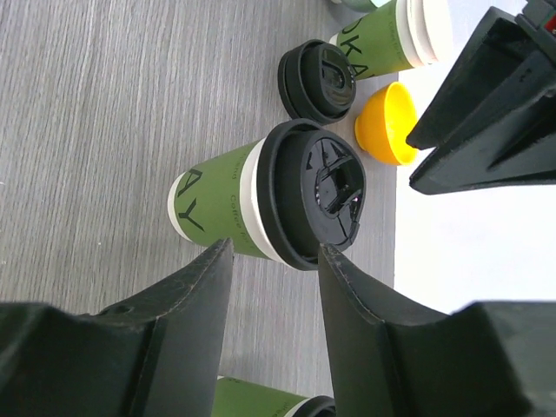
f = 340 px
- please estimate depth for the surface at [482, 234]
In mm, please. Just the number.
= 503
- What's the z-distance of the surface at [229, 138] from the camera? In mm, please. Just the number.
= 303
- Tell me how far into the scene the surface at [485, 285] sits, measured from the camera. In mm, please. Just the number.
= 490
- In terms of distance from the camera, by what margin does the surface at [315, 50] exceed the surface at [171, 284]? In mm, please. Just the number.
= 245
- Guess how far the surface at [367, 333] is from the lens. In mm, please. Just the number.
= 63
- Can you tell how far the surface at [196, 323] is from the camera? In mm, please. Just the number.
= 84
